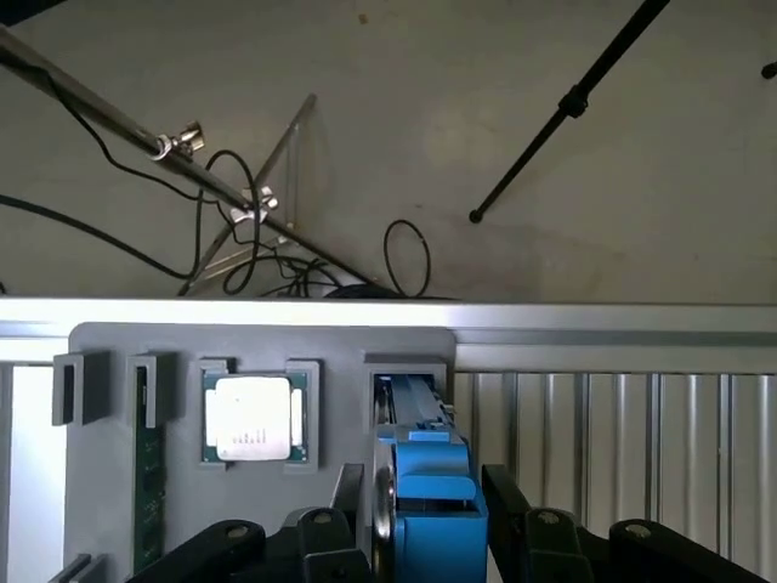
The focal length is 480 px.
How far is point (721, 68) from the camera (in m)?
1.106
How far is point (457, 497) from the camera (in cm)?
9.8
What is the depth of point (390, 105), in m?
1.103
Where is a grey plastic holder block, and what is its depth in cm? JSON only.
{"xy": [81, 373], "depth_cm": 23.3}
